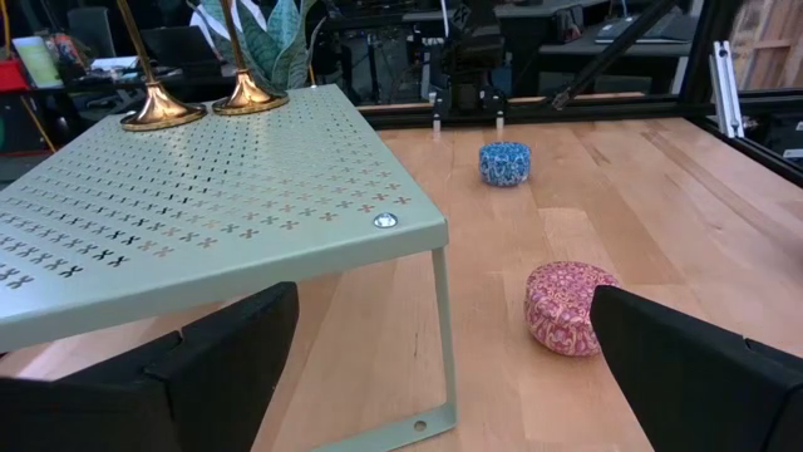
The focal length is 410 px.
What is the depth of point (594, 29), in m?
1.148
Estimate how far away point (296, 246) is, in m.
0.153
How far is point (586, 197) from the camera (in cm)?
46.8
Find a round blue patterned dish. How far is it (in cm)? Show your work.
Pixel: (503, 155)
Edges: (479, 164), (530, 164)
Size in pixels = 530 - 479 = 51 px
True size: about 5.9 cm
Depth = focal length * true size / size in pixels = 410 * 5.9 / 51 = 47.4 cm
